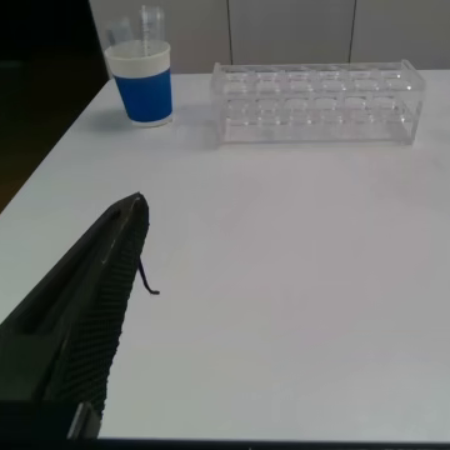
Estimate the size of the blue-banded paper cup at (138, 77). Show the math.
Real span ≈ 10.2 cm
Edges: (137, 40), (140, 125)
Span in pixels = √((140 − 137)² + (125 − 40)²) = 85 px
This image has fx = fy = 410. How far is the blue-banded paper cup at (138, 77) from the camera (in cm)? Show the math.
Distance = focal length × real span ÷ span in pixels = 410 × 10.2 ÷ 85 = 49.2 cm
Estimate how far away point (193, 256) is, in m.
0.347
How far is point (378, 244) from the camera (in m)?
0.353
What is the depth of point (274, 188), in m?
0.420
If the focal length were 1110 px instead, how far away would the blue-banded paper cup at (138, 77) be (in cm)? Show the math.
Distance = focal length × real span ÷ span in pixels = 1110 × 10.2 ÷ 85 = 133.2 cm
